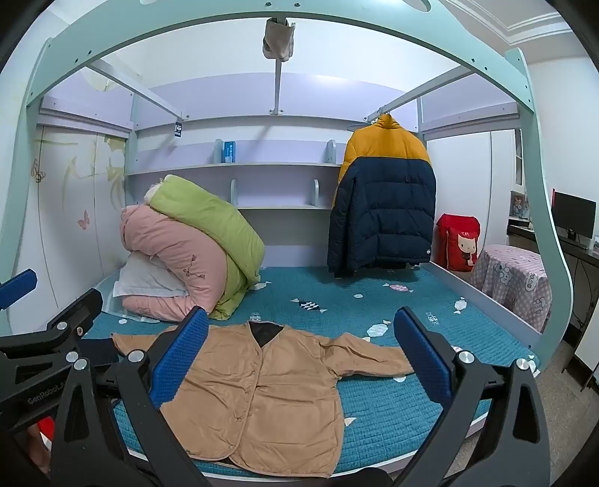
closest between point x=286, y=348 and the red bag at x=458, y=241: point x=286, y=348
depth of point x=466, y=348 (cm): 66
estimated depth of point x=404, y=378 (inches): 23
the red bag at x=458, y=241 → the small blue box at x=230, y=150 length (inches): 65
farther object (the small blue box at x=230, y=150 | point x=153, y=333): small blue box at x=230, y=150
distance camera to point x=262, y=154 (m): 1.30
